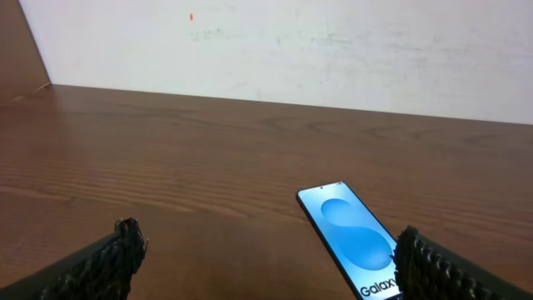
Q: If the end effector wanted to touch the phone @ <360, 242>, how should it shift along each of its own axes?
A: Right: 9.7 cm, down: 14.2 cm, forward: 14.3 cm
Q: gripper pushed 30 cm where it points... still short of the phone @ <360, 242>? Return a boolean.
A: False
